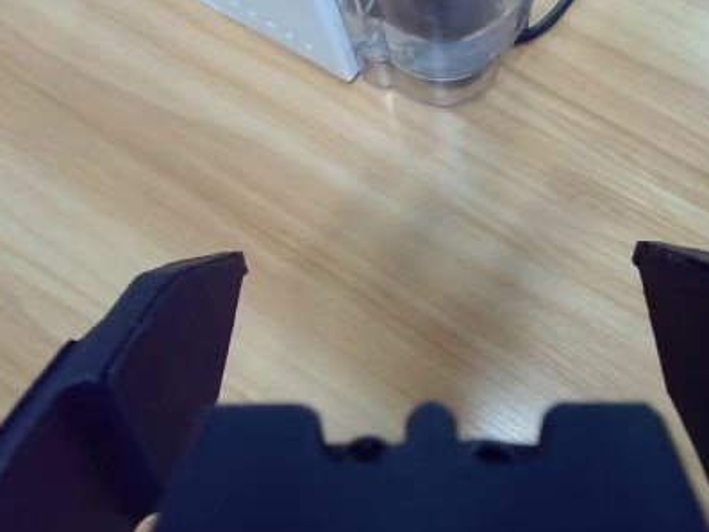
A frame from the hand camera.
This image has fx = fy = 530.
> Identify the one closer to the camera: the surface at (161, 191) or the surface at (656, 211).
surface at (656, 211)
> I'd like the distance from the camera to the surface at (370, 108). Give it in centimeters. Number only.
29.3
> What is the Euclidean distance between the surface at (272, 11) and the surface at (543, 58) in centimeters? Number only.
14.2
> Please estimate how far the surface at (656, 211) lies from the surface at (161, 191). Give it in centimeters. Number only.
26.3
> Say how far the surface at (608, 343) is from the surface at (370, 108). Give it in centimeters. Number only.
17.6
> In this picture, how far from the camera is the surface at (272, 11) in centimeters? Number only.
27.2
